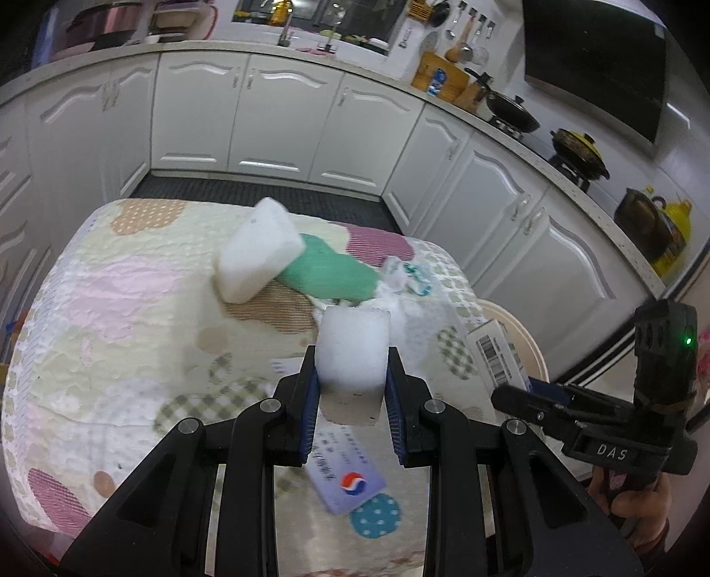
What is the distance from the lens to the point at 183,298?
22.8 centimetres

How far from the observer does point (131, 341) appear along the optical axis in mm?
178

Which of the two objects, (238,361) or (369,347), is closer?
(369,347)

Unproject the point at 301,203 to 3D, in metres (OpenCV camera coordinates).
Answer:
(-0.259, -0.452, 1.347)

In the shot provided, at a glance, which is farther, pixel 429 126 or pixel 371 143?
pixel 371 143

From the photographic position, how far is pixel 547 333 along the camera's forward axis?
0.641 meters

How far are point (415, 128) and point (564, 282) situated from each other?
43.88 inches

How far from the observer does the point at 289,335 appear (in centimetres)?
24.6

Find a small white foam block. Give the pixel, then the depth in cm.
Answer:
(353, 351), 10.1 cm

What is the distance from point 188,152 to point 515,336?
1558mm

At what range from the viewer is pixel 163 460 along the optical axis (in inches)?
1.87

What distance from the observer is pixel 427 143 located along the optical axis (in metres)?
1.176

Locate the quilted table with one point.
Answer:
(111, 311)

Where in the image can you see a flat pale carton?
(346, 475)

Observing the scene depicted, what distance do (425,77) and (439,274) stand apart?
1.494 meters

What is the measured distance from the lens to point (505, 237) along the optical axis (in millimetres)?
800

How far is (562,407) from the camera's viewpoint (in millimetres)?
119

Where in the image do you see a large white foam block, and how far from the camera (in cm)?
(258,255), 22.2 cm

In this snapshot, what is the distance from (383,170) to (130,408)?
5.183ft

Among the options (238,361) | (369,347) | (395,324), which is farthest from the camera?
(395,324)

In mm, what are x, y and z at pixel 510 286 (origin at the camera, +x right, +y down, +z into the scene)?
(510, -16, 782)
